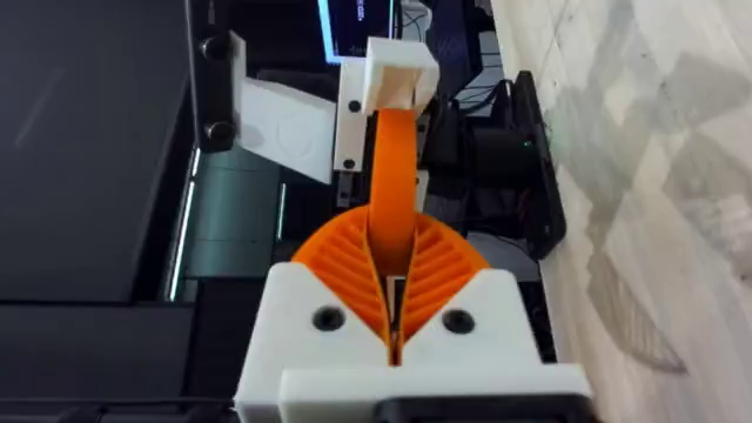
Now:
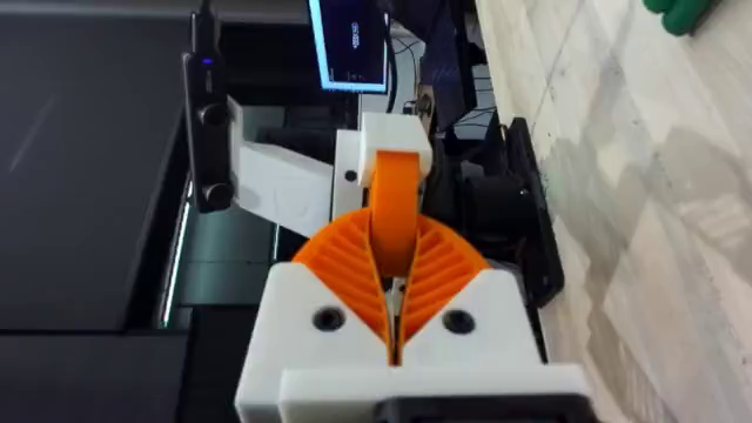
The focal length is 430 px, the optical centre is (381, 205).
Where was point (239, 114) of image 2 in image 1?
[241, 48]
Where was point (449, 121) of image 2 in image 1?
[455, 89]
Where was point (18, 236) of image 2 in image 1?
[25, 210]
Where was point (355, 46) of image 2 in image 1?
[360, 18]
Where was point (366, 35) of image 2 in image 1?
[370, 6]
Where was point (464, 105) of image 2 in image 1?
[470, 70]
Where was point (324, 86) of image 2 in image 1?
[329, 60]
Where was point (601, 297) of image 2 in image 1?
[602, 239]
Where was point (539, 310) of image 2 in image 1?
[540, 261]
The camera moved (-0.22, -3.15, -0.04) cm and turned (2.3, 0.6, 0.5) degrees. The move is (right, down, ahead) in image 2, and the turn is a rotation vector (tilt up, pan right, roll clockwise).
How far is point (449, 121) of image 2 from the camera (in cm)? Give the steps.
Match in image 1: (455, 89)
Lens distortion: small
Without the rotation = (455, 89) rotated by (-2.3, -0.6, -0.5) degrees = (449, 107)
Shift in y = 107 − 121 = -14 px
Pixels from centre = 107 − 205 = -98 px
Depth = (focal length × move down − pixels from centre × move ahead) ÷ shift = (430 × (-3.15) − (-98) × (-0.04)) ÷ (-14) = (-1354.5 − 3.92) ÷ (-14) = -1358.42 ÷ (-14) = 97.0 cm
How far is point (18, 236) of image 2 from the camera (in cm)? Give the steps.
Match in image 1: (25, 210)
Lens distortion: small
Without the rotation = (25, 210) rotated by (-2.3, -0.6, -0.5) degrees = (17, 231)
Shift in y = 231 − 236 = -5 px, too small to triangulate
Depth ≈ 237.7 cm
